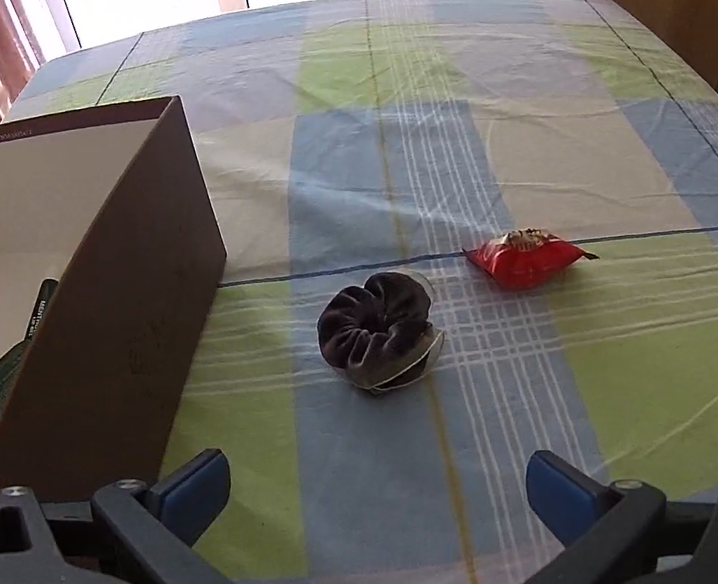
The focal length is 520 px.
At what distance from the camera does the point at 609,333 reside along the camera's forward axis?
0.28 metres

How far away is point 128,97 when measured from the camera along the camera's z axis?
482 mm

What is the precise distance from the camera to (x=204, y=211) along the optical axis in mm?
288

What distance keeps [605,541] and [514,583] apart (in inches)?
6.15

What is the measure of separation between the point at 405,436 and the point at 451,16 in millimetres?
506

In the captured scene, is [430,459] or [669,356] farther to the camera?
[669,356]

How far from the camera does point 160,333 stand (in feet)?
0.79

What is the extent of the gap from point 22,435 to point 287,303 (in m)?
0.18

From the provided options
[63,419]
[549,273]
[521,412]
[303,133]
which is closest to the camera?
[63,419]

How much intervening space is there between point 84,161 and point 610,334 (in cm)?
32.3

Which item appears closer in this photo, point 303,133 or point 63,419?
point 63,419

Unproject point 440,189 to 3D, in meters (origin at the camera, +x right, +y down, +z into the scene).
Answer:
(0.057, -0.073, 0.359)

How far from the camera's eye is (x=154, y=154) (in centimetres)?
22.2

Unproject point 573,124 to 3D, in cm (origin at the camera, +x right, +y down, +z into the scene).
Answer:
(18.1, -14.5, 40.3)

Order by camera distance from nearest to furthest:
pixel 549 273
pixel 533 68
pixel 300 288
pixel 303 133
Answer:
1. pixel 549 273
2. pixel 300 288
3. pixel 303 133
4. pixel 533 68

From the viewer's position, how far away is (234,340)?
0.29 metres

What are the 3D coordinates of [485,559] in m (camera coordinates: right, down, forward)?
(0.056, 0.118, 0.205)

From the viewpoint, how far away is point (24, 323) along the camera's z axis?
0.30 meters

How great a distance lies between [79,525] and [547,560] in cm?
19.9

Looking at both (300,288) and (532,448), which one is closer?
(532,448)

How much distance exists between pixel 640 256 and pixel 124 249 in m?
0.30

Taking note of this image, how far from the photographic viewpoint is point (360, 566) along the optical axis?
0.21 m

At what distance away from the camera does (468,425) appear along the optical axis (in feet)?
0.81
